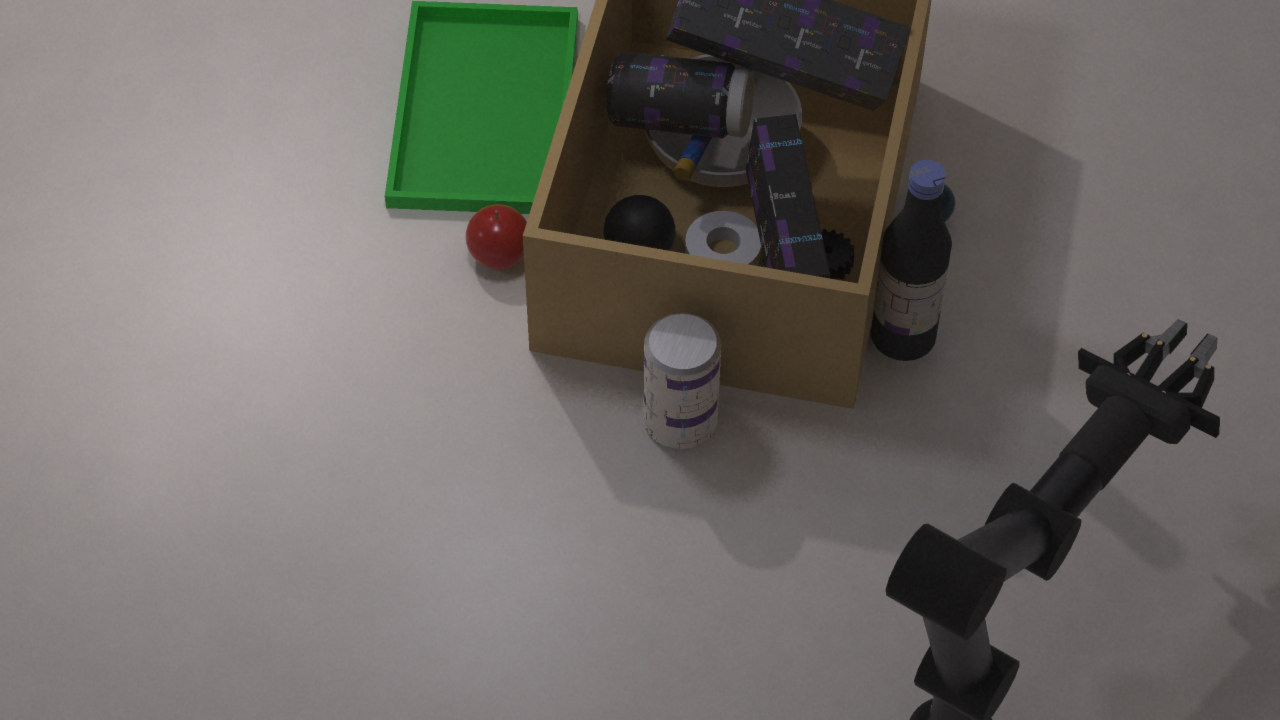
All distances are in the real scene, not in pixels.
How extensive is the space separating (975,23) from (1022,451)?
1.688 feet

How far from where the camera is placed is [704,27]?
226.1 centimetres

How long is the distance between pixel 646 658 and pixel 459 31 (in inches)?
28.80

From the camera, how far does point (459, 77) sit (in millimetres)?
2475

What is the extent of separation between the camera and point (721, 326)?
2.193m

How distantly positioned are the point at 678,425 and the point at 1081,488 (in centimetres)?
36.9

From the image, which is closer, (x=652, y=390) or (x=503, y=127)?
(x=652, y=390)

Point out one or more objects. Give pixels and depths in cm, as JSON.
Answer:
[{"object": "can", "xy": [681, 380], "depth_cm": 213.4}]

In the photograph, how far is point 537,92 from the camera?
2.464m

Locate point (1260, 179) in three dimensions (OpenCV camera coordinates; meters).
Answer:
(0.596, -0.173, 2.407)

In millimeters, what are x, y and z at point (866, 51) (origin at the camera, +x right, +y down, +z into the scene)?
(206, -280, 2277)

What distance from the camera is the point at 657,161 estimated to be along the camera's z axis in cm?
241.4

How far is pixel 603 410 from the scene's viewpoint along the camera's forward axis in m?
2.250

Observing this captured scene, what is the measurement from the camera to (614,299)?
219.5cm

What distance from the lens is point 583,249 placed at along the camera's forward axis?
214.6cm

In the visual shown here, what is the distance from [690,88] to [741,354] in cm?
26.2

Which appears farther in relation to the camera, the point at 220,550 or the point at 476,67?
the point at 476,67

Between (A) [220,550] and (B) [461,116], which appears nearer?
(A) [220,550]
